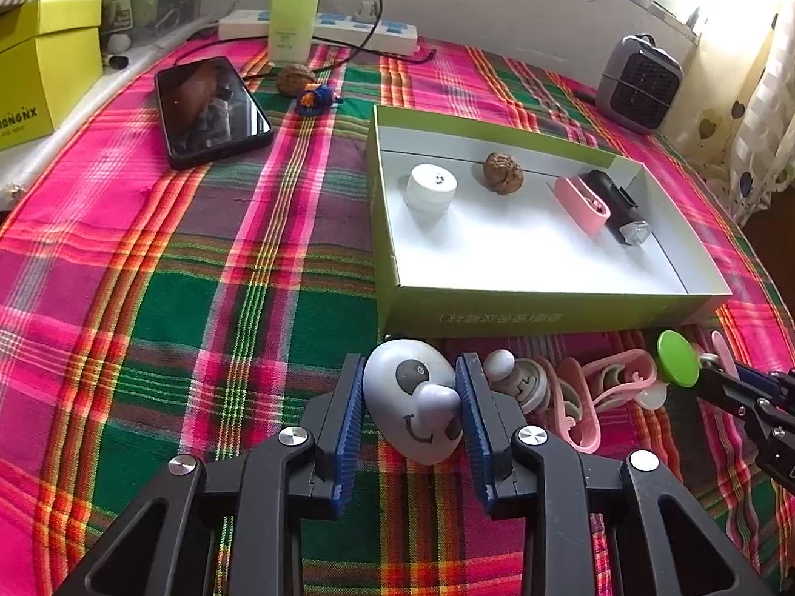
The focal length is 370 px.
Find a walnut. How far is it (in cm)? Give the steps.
Position in the image: (503, 173)
Endpoints: (492, 152), (512, 192)
Span in pixels = sqrt((512 - 492)^2 + (192 - 152)^2) = 45 px
Actual span: about 2.9 cm
Depth = focal length * actual span / span in pixels = 370 * 2.9 / 45 = 23.8 cm
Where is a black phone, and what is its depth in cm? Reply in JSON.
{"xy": [213, 119], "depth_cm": 22.2}
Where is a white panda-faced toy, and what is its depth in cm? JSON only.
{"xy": [412, 401], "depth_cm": 10.4}
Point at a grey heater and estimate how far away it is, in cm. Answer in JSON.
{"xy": [641, 77], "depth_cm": 38.8}
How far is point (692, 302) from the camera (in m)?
0.18
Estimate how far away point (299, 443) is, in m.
0.07
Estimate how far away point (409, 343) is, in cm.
12.0
